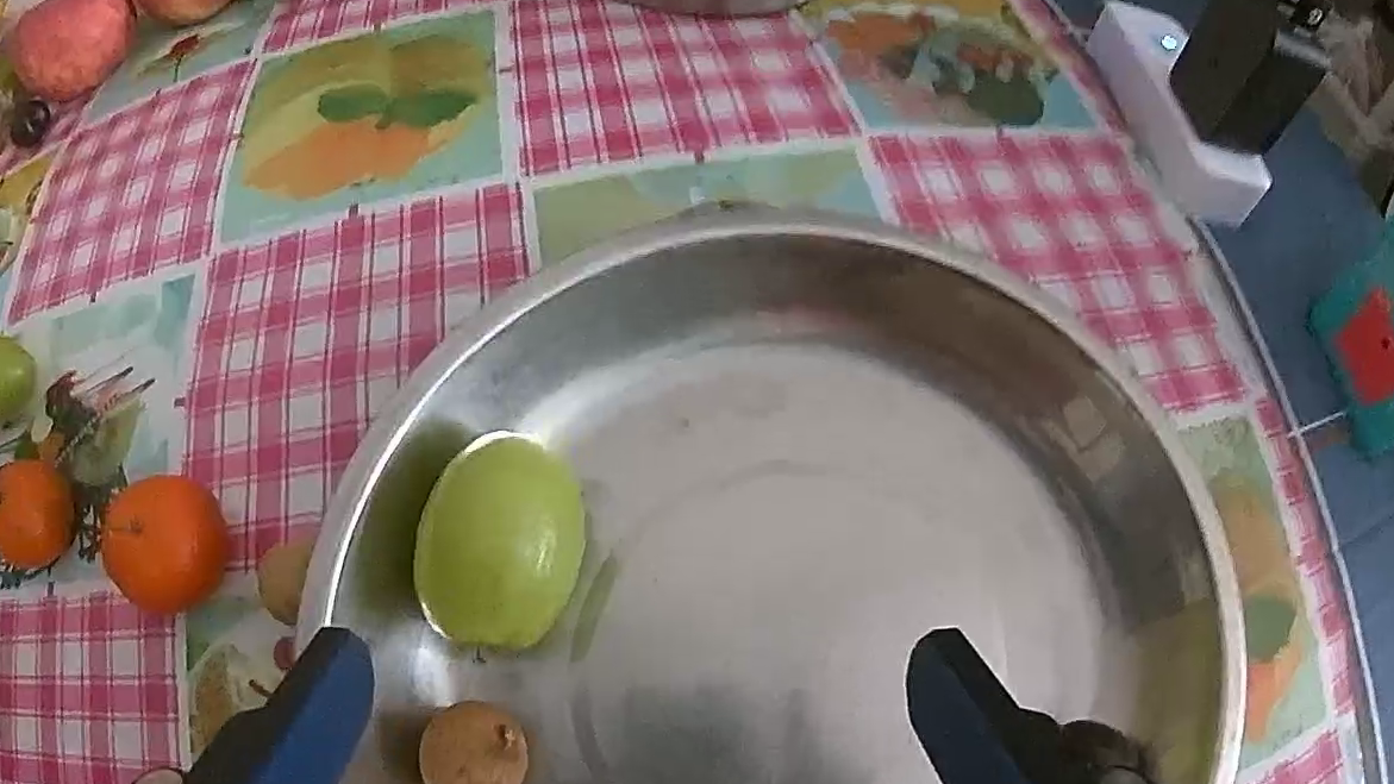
Operator: If the orange located at (164, 535) were knocked directly away from the green fruit located at (502, 525), would it slide toward the left or right edge of the picture?
Options: right | left
Robot: left
Operator: Suppose the green fruit located at (502, 525) was accidentally set down in the orange located at (164, 535)'s spot. To return it, should it go left or right in this view?
Options: right | left
Robot: right
